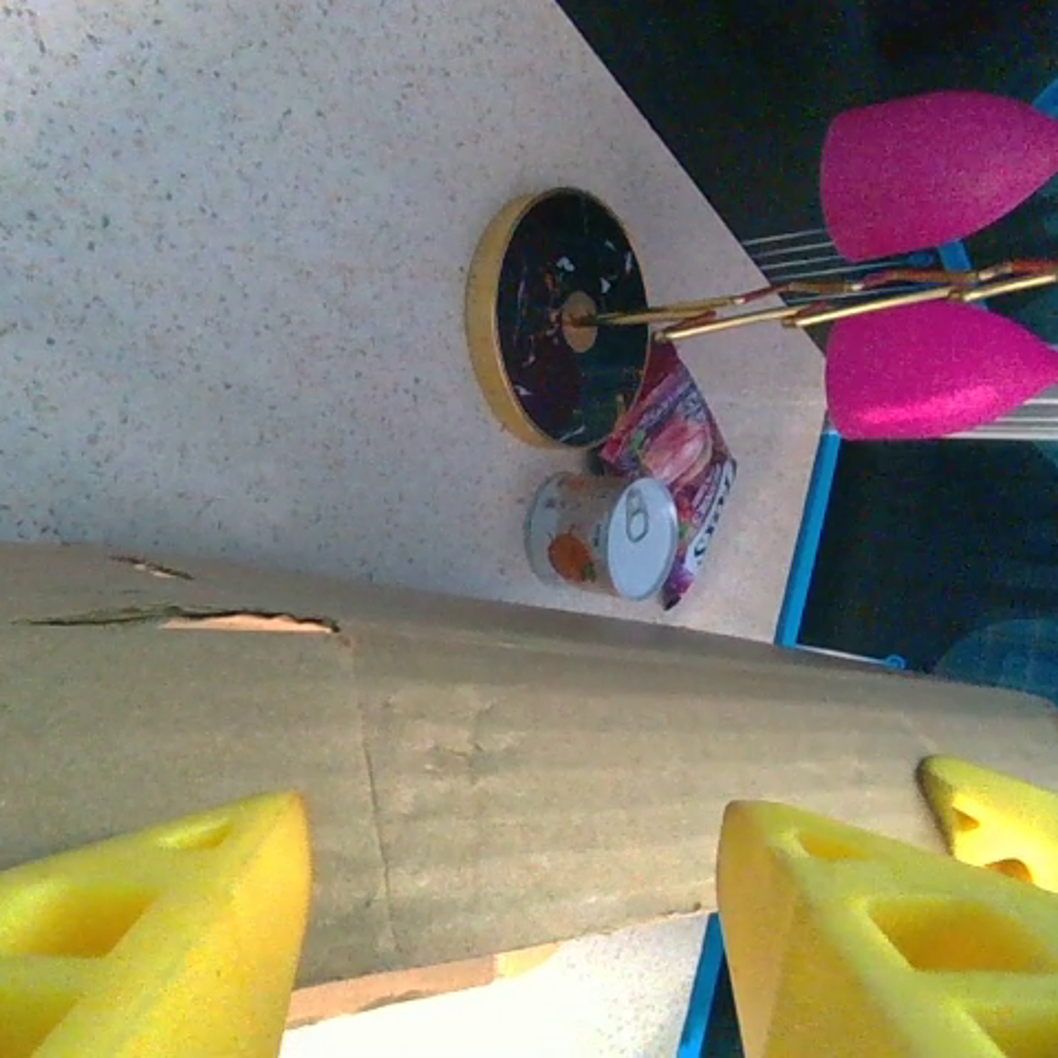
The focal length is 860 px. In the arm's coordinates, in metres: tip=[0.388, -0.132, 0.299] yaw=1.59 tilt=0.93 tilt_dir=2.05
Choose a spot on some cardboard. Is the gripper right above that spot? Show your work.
Cardboard: at (519, 776)
Going straight down, the gripper lands at: (394, 795)
Gap right in the picture ≈ 0.022 m
Gap up in the picture ≈ -0.004 m
Picture right, in the arm's axes = (cos(yaw), sin(yaw)) = (cos(1.59), sin(1.59)) = (-0.019, 1.000)
Picture up, in the arm's axes = (-sin(yaw), cos(yaw)) = (-1.000, -0.019)
Move = gap right × picture right + gap up × picture up = 0.022 × (-0.019, 1.000) + (-0.004) × (-1.000, -0.019) = (0.004, 0.022) m
New position = tip + move = (0.388, -0.132) + (0.004, 0.022) = (0.392, -0.110) m
Distance to move = √(0.004² + 0.022²) = 0.022 m
Lined up (within 0.02 m)? 0.022 ≥ 0.02, so no
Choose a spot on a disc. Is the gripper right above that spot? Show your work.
Disc: at (554, 263)
Going straight down, the gripper lands at: (394, 795)
Gap right in the picture ≈ 0.338 m
Gap up in the picture ≈ 0.145 m
Picture right, in the arm's axes = (cos(yaw), sin(yaw)) = (cos(1.59), sin(1.59)) = (-0.019, 1.000)
Picture up, in the arm's axes = (-sin(yaw), cos(yaw)) = (-1.000, -0.019)
Move = gap right × picture right + gap up × picture up = 0.338 × (-0.019, 1.000) + 0.145 × (-1.000, -0.019) = (-0.151, 0.335) m
New position = tip + move = (0.388, -0.132) + (-0.151, 0.335) = (0.237, 0.203) m
Distance to move = √((-0.151)² + 0.335²) = 0.367 m
Lined up (within 0.02 m)? 0.367 ≥ 0.02, so no
